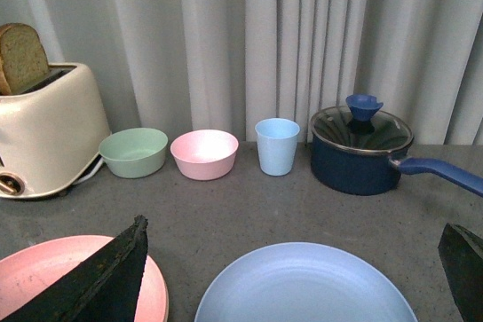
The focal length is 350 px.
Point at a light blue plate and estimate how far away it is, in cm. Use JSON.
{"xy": [290, 302], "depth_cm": 39.3}
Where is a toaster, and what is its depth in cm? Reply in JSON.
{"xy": [42, 134], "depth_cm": 50.5}
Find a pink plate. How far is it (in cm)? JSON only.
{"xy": [16, 278], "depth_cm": 39.4}
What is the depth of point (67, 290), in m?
0.071
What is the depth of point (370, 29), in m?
0.634
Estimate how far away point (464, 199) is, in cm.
56.7
